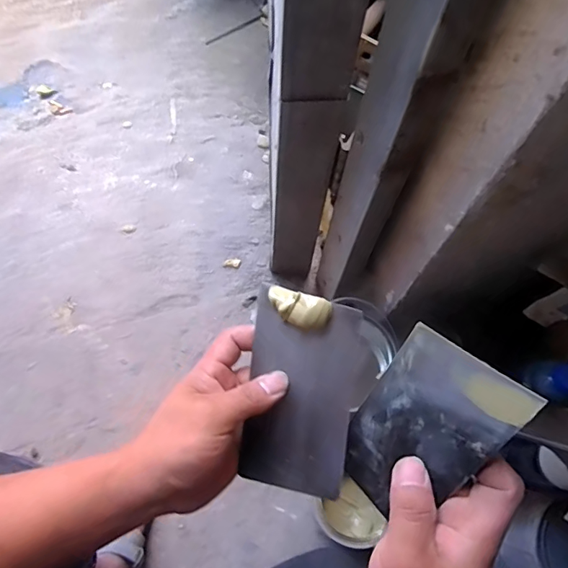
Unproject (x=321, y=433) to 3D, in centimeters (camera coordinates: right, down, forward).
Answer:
(2.5, 10.2, 30.8)

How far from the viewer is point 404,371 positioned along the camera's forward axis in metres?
0.280

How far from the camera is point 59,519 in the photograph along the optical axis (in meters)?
0.269

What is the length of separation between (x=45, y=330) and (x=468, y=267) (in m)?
0.763

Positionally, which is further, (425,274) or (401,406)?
(425,274)

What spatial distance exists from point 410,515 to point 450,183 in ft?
1.127

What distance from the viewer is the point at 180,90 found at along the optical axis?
1.355 meters

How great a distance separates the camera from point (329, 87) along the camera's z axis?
49.6 centimetres

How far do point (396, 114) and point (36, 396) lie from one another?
771mm

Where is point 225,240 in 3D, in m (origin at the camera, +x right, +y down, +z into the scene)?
(-0.128, -0.093, 0.990)

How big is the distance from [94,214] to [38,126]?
0.452m

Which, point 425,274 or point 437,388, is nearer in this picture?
point 437,388

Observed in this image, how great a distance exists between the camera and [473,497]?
25.8 cm

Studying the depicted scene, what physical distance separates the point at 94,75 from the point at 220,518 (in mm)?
1277

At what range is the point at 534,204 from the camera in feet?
1.604

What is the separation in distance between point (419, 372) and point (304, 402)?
0.083 metres

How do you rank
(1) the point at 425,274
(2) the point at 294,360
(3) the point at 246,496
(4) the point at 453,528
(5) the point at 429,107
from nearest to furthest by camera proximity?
1. (4) the point at 453,528
2. (2) the point at 294,360
3. (5) the point at 429,107
4. (1) the point at 425,274
5. (3) the point at 246,496

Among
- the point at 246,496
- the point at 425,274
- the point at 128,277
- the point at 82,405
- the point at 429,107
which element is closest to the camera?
the point at 429,107

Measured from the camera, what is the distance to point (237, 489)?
747mm

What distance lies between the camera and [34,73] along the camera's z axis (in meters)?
1.381

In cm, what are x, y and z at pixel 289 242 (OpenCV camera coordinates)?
(0.9, -7.2, 80.7)

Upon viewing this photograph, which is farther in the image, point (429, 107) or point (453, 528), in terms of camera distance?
point (429, 107)

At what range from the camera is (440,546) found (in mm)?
251
